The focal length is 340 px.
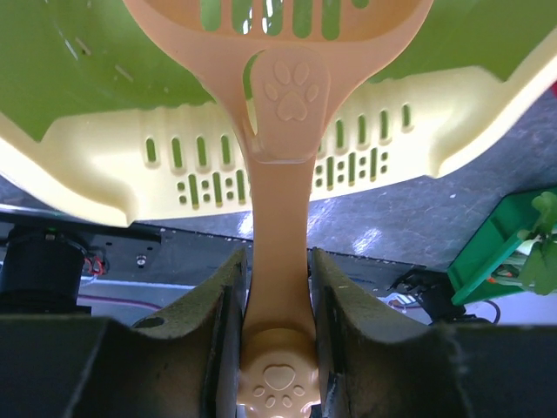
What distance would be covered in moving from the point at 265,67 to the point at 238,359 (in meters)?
0.085

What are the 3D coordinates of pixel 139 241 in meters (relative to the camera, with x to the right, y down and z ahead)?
(-0.151, 0.033, 0.357)

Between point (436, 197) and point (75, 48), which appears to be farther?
point (436, 197)

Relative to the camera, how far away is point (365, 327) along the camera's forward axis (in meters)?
0.068

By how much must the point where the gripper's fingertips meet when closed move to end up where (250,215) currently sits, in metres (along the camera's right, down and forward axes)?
(-0.034, -0.013, 0.219)

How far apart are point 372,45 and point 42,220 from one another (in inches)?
12.96

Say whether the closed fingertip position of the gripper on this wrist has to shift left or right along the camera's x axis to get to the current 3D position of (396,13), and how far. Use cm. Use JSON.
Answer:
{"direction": "right", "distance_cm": 3.5}

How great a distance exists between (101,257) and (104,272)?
0.091ft

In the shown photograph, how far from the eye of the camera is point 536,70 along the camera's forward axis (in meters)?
0.144

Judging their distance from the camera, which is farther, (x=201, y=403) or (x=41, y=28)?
(x=41, y=28)

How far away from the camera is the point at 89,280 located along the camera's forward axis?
0.403 metres

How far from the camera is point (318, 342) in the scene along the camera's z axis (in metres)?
0.111

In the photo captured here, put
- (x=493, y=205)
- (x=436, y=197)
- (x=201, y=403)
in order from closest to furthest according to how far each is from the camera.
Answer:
(x=201, y=403), (x=436, y=197), (x=493, y=205)

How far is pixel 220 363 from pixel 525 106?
0.178 m

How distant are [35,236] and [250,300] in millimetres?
284

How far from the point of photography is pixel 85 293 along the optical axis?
1.376 feet

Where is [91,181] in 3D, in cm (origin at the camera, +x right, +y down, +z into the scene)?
(-9.1, -1.3, 16.0)

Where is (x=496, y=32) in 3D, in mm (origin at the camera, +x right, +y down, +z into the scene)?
(109, -91, 174)

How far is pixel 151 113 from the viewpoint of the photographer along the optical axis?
6.46 inches

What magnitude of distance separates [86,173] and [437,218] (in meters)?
0.418

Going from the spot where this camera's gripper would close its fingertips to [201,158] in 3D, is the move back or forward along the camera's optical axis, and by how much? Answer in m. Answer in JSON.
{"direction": "forward", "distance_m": 0.026}

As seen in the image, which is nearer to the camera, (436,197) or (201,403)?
(201,403)

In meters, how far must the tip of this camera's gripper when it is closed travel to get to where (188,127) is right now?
0.077

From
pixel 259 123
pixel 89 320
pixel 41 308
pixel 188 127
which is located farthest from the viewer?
pixel 41 308

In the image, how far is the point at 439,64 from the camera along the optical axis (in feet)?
0.730

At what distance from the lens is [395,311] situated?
8.4 cm

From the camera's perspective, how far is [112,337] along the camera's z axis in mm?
33
